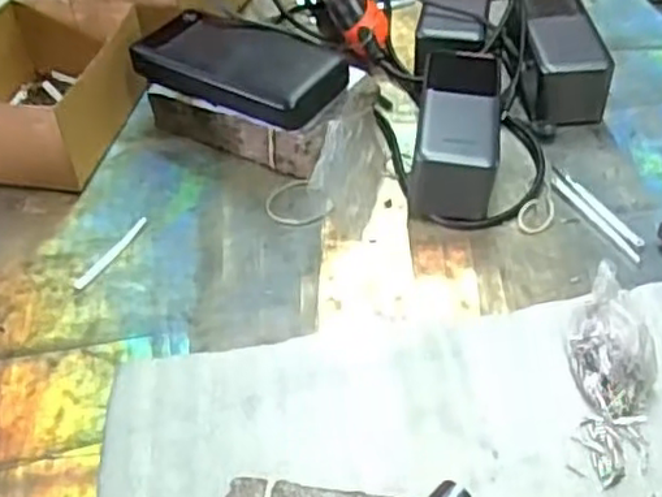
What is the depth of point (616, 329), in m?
0.43
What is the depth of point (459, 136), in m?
0.54
